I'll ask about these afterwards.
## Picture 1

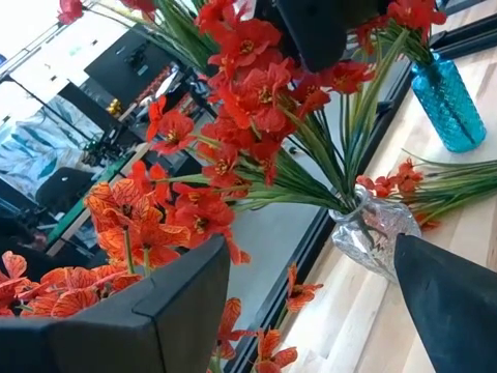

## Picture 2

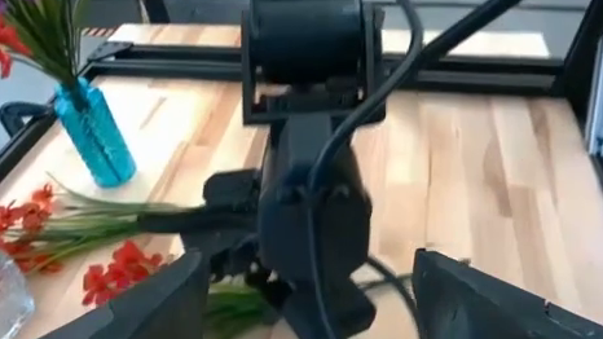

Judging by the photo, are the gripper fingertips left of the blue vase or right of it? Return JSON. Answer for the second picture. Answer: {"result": "right"}
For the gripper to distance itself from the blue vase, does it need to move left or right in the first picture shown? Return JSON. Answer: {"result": "left"}
